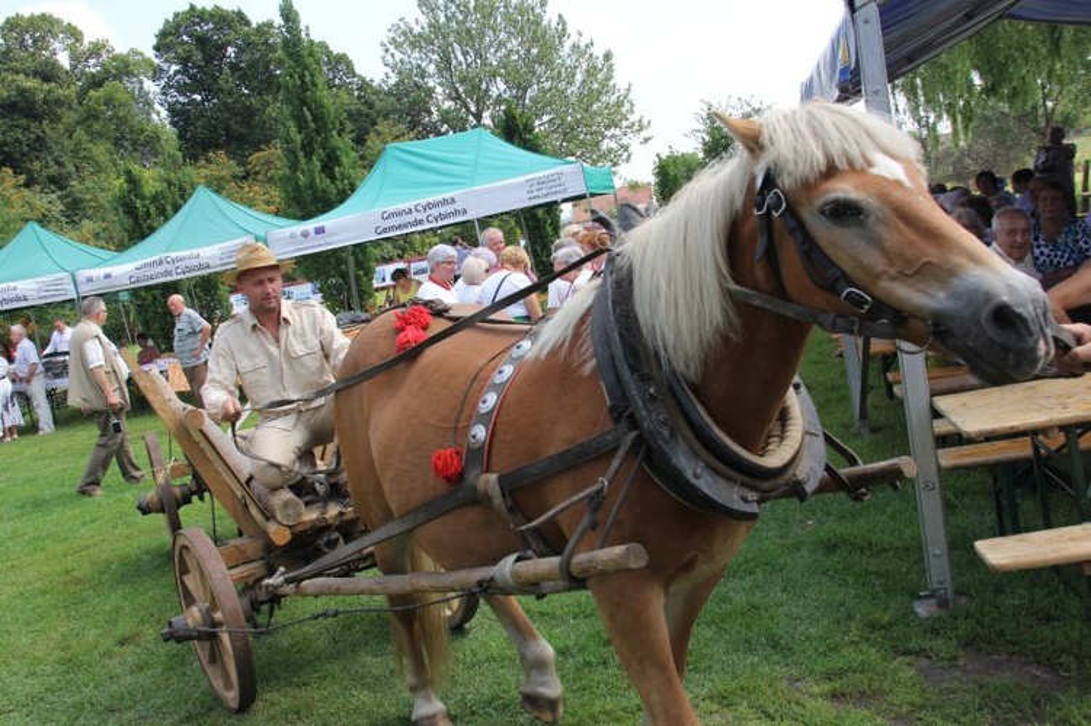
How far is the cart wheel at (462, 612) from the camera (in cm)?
437.1
